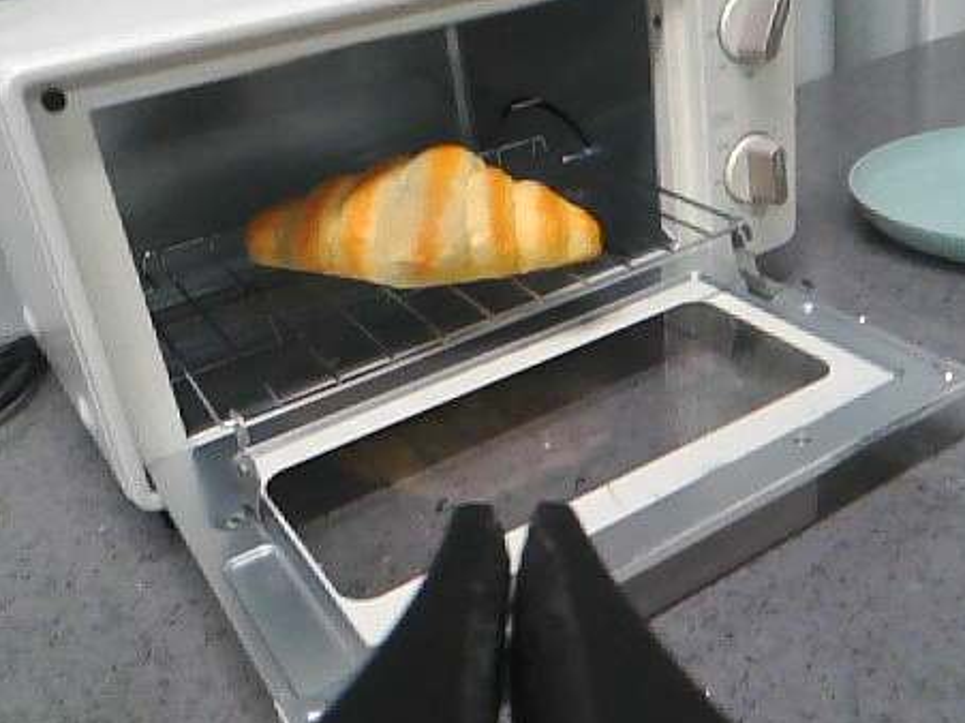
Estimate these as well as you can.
In 3D, how far are the fingertips from the bread located at column 433, row 217? I need it in millimeters.
=> About 315 millimeters.
